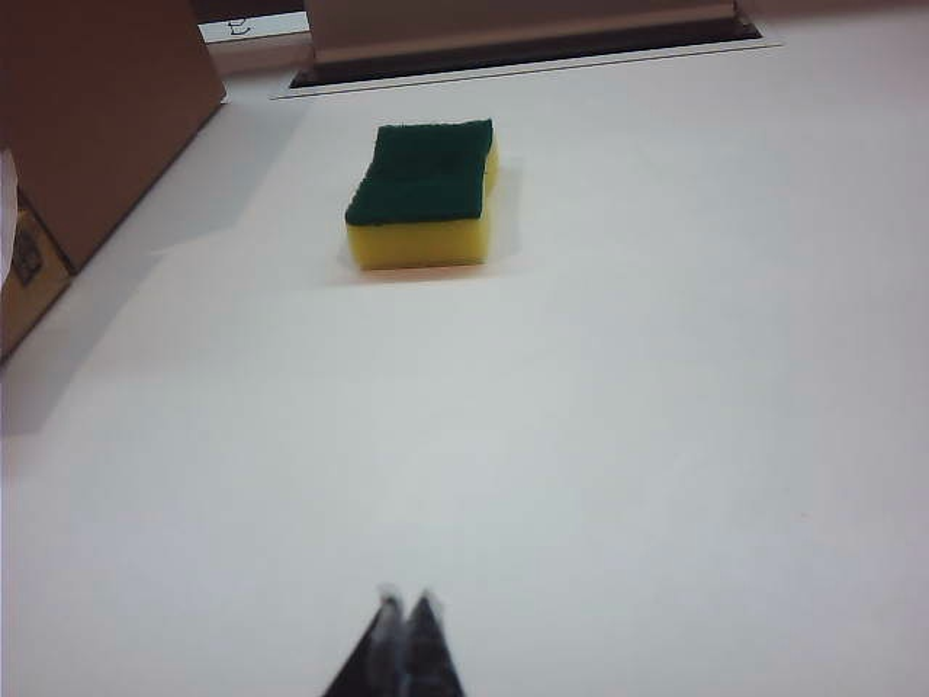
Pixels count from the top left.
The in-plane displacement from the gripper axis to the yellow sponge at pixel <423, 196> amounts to 2.2 centimetres to the left and 3.0 centimetres down.
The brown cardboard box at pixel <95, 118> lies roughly 40.5 centimetres from the fingertips.
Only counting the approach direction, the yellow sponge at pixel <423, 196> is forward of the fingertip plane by 26.6 centimetres.
